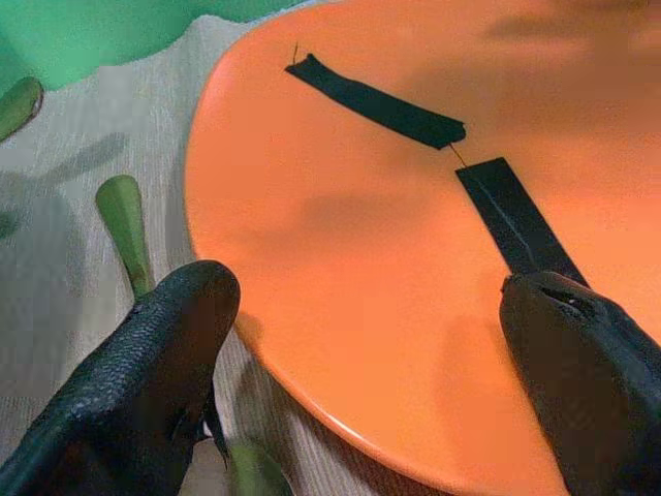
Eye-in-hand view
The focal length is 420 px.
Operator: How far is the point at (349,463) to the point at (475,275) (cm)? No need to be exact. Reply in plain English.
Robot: Around 6 cm, point to point.
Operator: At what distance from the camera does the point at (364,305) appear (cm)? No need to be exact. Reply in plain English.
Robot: 12 cm or so.
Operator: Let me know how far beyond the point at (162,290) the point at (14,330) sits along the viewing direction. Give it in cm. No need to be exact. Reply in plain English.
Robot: By about 8 cm.
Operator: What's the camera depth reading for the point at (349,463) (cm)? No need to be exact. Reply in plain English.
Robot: I'd say 11 cm.
